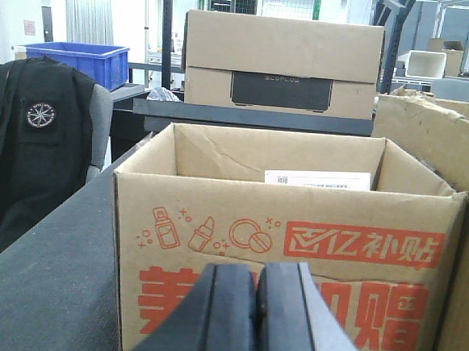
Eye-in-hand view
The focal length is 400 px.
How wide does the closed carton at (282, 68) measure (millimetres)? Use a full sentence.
The closed carton at (282, 68) measures 201 millimetres across.

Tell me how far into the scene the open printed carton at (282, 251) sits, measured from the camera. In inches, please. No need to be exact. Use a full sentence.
The estimated depth of the open printed carton at (282, 251) from the camera is 9 inches.

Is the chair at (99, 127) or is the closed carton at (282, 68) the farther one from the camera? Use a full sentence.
Of the two, the chair at (99, 127) and the closed carton at (282, 68), the farther is the chair.

